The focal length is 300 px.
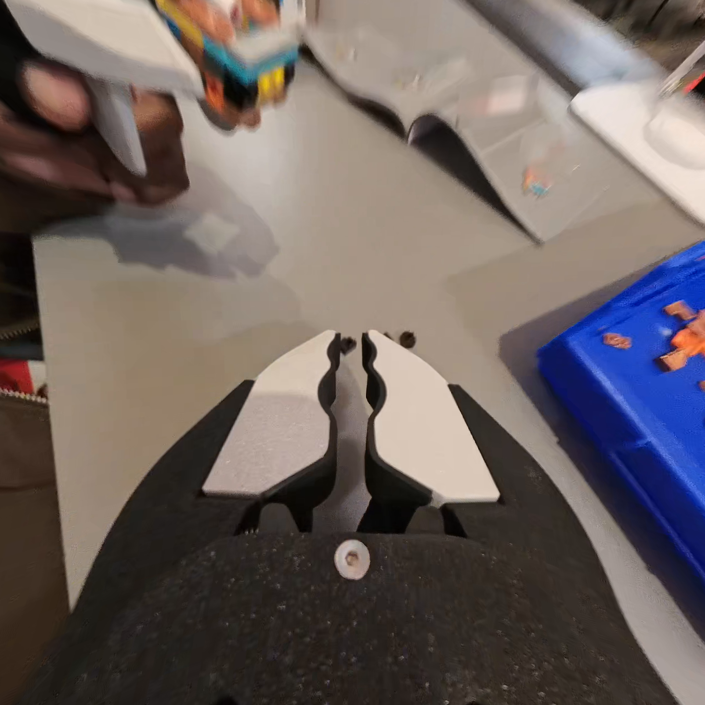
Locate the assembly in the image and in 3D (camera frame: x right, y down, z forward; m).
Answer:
(248, 65), at (-0.034, -0.093, 0.096)

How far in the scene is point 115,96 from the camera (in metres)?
0.106

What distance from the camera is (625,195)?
301 millimetres

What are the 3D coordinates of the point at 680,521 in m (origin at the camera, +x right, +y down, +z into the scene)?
(0.166, 0.085, 0.149)

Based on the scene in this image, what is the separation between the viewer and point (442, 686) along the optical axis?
3.8 centimetres

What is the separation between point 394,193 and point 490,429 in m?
0.253

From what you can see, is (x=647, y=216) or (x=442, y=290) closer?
(x=442, y=290)

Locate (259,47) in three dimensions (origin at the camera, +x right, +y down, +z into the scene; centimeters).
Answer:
(-3.1, -10.1, 9.8)

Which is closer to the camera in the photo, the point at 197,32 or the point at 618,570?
the point at 197,32

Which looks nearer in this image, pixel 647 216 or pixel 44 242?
pixel 44 242

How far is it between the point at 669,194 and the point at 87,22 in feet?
1.525

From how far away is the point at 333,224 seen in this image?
0.250 metres

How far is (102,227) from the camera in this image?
0.225 meters

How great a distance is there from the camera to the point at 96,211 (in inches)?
8.96

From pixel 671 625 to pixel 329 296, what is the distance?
0.276m

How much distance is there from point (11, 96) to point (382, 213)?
0.710ft

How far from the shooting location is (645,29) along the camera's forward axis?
2.522 m

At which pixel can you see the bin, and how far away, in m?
(610, 400), 0.155 m

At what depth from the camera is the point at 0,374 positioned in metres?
0.207
